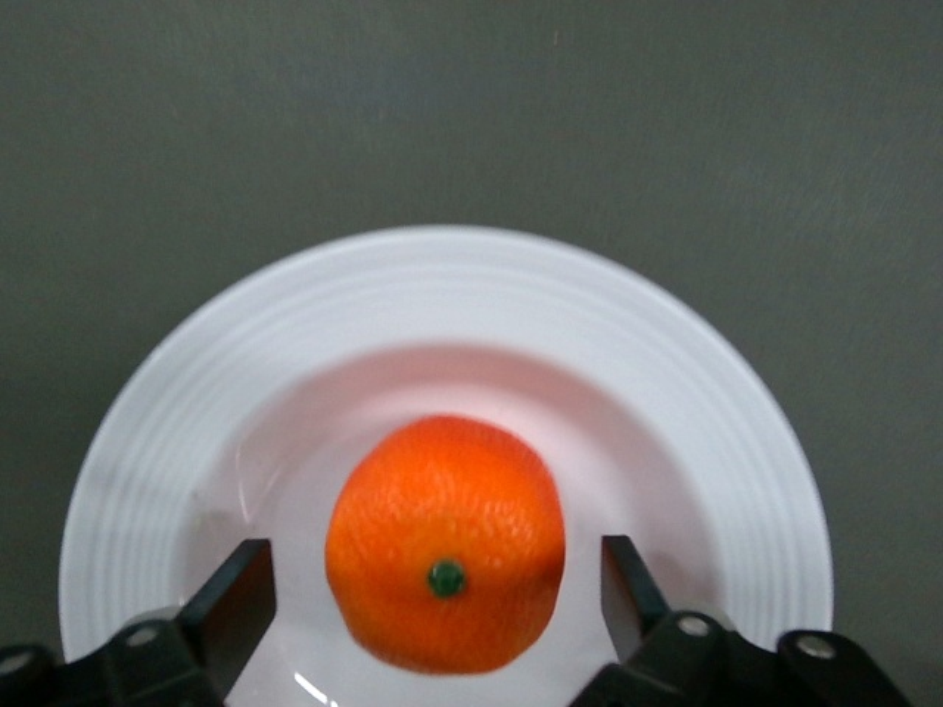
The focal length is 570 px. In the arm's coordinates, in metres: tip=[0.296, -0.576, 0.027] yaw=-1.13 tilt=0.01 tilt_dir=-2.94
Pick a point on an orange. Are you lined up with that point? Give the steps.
Orange: at (447, 545)
Going straight down, the gripper lands at: (440, 575)
Gap right in the image ≈ 0.004 m
Gap up in the image ≈ 0.022 m
Image right, in the arm's axes = (cos(yaw), sin(yaw)) = (cos(-1.13), sin(-1.13)) = (0.427, -0.904)
Image up, in the arm's axes = (-sin(yaw), cos(yaw)) = (0.904, 0.427)
Move = gap right × image right + gap up × image up = 0.004 × (0.427, -0.904) + 0.022 × (0.904, 0.427) = (0.022, 0.006) m
Target = tip + move = (0.296, -0.576) + (0.022, 0.006) = (0.318, -0.570) m
Length of the move = √(0.022² + 0.006²) = 0.023 m
Lined up (within 0.02 m)? 0.023 ≥ 0.02, so no
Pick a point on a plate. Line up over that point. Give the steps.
Plate: at (233, 438)
Going straight down, the gripper lands at: (440, 575)
Gap right in the image ≈ -0.060 m
Gap up in the image ≈ 0.040 m
Image right, in the arm's axes = (cos(yaw), sin(yaw)) = (cos(-1.13), sin(-1.13)) = (0.427, -0.904)
Image up, in the arm's axes = (-sin(yaw), cos(yaw)) = (0.904, 0.427)
Move = gap right × image right + gap up × image up = -0.060 × (0.427, -0.904) + 0.040 × (0.904, 0.427) = (0.011, 0.071) m
Target = tip + move = (0.296, -0.576) + (0.011, 0.071) = (0.307, -0.505) m
Length of the move = √(0.011² + 0.071²) = 0.072 m
Lined up already (within 0.02 m)? 0.072 ≥ 0.02, so no
